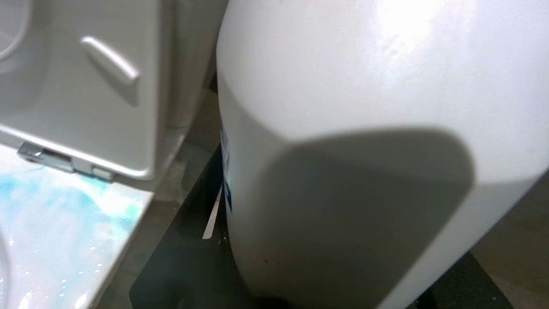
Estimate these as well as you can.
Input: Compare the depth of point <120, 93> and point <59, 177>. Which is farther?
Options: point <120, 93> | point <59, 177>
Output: point <59, 177>
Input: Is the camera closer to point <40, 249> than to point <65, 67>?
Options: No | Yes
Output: No
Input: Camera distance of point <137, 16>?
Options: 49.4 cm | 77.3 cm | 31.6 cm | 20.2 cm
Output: 20.2 cm
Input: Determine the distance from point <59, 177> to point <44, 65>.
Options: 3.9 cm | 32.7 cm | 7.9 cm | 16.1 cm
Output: 16.1 cm
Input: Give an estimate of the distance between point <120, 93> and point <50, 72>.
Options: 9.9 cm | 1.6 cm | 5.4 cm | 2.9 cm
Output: 5.4 cm
